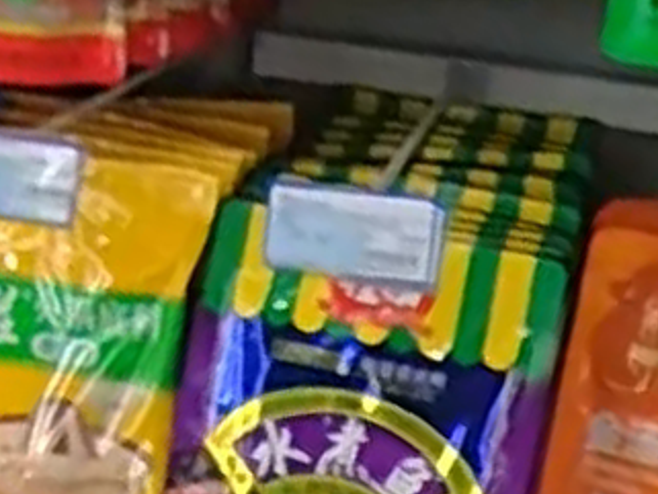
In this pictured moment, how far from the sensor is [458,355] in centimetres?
72.2

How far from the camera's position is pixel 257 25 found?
1040 mm

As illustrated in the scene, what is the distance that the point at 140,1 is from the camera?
810 mm

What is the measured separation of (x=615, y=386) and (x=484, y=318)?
0.310 ft

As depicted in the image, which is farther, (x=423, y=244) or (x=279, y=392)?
(x=279, y=392)

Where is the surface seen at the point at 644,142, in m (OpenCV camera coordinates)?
(0.214, -0.070, 0.971)

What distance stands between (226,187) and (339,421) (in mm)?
147

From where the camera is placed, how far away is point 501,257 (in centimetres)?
72.9

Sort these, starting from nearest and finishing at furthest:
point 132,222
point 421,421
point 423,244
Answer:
point 423,244
point 421,421
point 132,222

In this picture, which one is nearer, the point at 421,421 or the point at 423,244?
the point at 423,244

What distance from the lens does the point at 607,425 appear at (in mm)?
771

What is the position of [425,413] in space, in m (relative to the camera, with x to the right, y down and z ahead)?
(0.049, 0.085, 0.721)

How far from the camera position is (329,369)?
2.420 ft

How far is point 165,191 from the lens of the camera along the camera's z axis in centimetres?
79.9

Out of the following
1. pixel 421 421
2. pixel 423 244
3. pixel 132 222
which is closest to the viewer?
pixel 423 244

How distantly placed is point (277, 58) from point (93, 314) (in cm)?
31.2

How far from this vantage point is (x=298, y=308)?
74.5 cm

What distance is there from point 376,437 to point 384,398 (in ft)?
0.07

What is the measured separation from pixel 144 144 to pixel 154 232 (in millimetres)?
78

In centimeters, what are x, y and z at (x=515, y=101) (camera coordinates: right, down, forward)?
(12.6, -9.8, 96.5)

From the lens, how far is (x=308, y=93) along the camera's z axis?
3.394 feet

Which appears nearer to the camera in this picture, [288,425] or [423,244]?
[423,244]

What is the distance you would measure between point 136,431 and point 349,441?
13.0 centimetres
